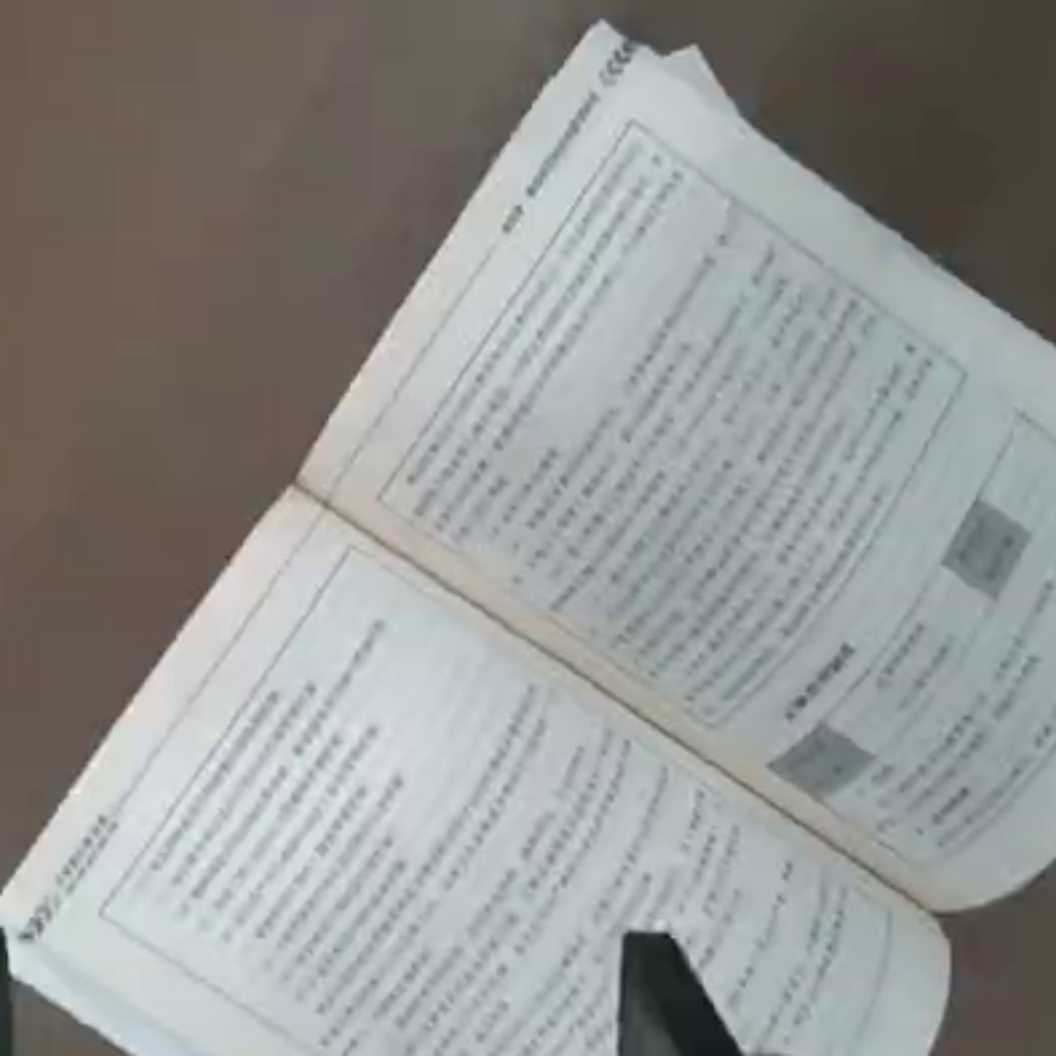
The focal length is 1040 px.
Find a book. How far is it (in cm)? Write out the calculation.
Position in the image: (712, 589)
Endpoints: (298, 477), (941, 910)
Apparent size = √((941 - 298)² + (910 - 477)²) = 775 px
Actual size ≈ 23.5 cm
Distance from the camera = focal length · actual size / apparent size = 1040 · 23.5 / 775 = 31.5 cm
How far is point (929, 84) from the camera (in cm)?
32.3
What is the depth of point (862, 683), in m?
0.291
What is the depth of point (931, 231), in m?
0.322
